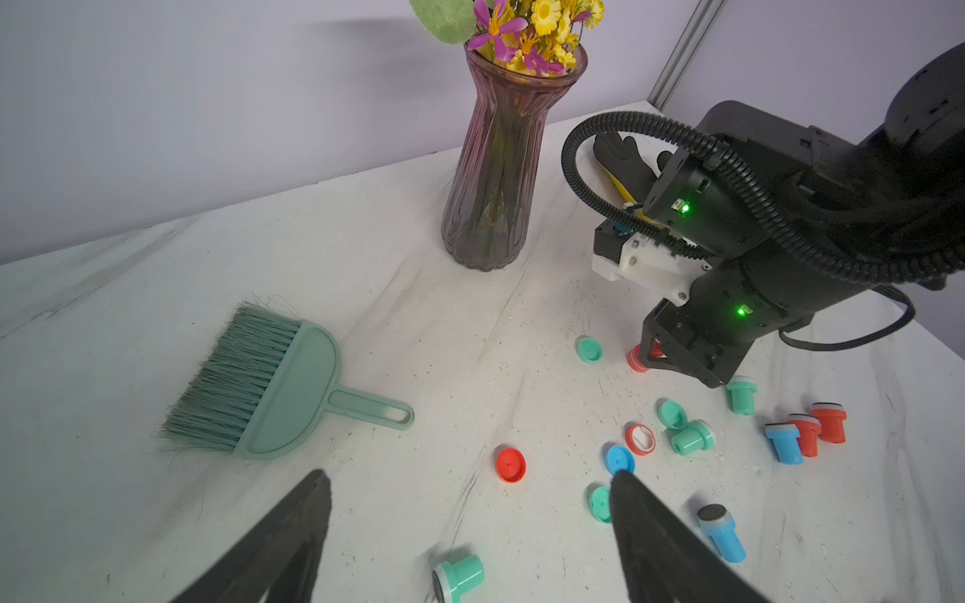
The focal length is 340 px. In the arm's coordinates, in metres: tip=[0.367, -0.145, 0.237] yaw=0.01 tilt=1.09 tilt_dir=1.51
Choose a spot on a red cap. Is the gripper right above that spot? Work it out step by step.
Red cap: pixel (809, 425)
Spot straight below the gripper: (441, 532)
Offset right in the image ≈ 0.367 m
Offset up in the image ≈ 0.083 m
Image right, in the arm's axes = (cos(yaw), sin(yaw)) = (cos(0.01), sin(0.01)) = (1.000, 0.010)
Image up, in the arm's axes = (-sin(yaw), cos(yaw)) = (-0.010, 1.000)
Move = offset right · image right + offset up · image up = 0.367 · (1.000, 0.010) + 0.083 · (-0.010, 1.000) = (0.366, 0.087) m
Target = tip + move = (0.367, -0.145) + (0.366, 0.087) = (0.733, -0.058) m
Length of the move = √(0.366² + 0.087²) = 0.376 m
Lined up (within 0.02 m)? 0.376 ≥ 0.02, so no
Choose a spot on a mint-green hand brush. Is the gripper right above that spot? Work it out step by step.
Mint-green hand brush: pixel (259, 394)
Spot straight below the gripper: (441, 532)
Offset right in the image ≈ -0.165 m
Offset up in the image ≈ 0.095 m
Image right, in the arm's axes = (cos(yaw), sin(yaw)) = (cos(0.01), sin(0.01)) = (1.000, 0.010)
Image up, in the arm's axes = (-sin(yaw), cos(yaw)) = (-0.010, 1.000)
Move = offset right · image right + offset up · image up = -0.165 · (1.000, 0.010) + 0.095 · (-0.010, 1.000) = (-0.166, 0.093) m
Target = tip + move = (0.367, -0.145) + (-0.166, 0.093) = (0.201, -0.052) m
Length of the move = √((-0.166)² + 0.093²) = 0.190 m
Lined up (within 0.02 m)? 0.190 ≥ 0.02, so no
